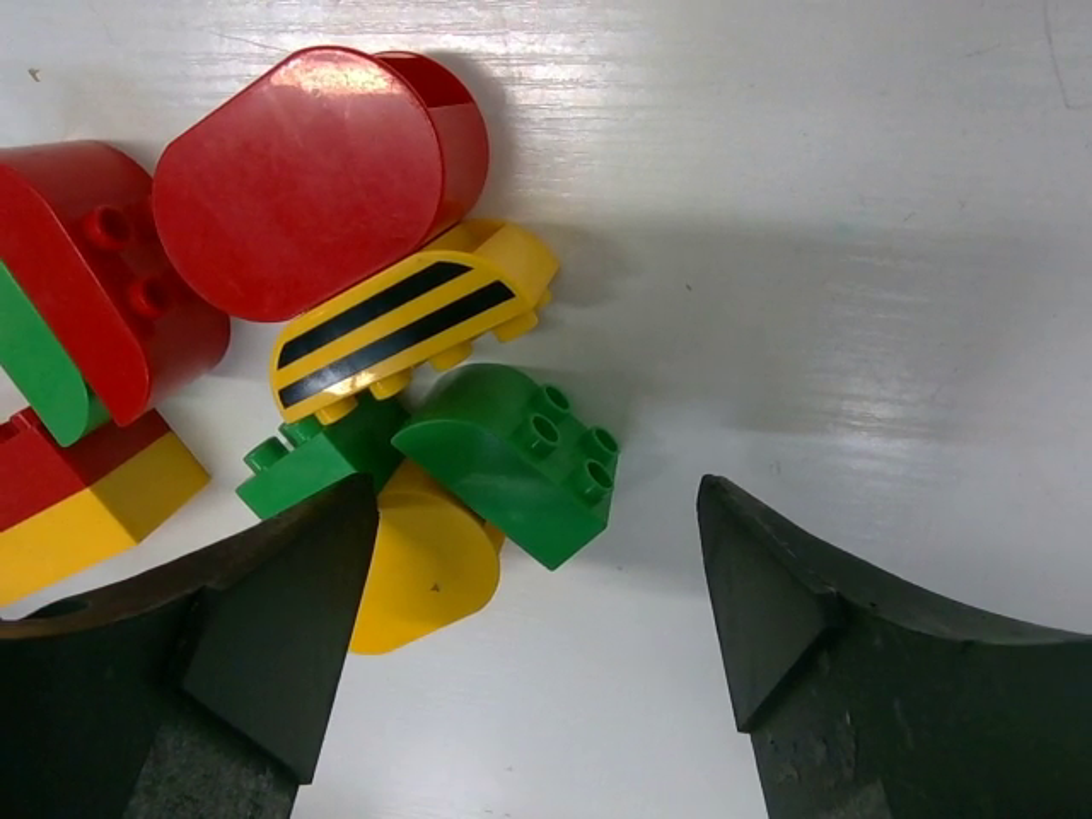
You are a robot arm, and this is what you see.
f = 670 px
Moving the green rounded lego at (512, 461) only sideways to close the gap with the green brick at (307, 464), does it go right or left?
left
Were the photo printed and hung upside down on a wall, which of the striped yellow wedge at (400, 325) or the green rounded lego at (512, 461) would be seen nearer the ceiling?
the green rounded lego
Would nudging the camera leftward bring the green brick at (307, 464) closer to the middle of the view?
yes
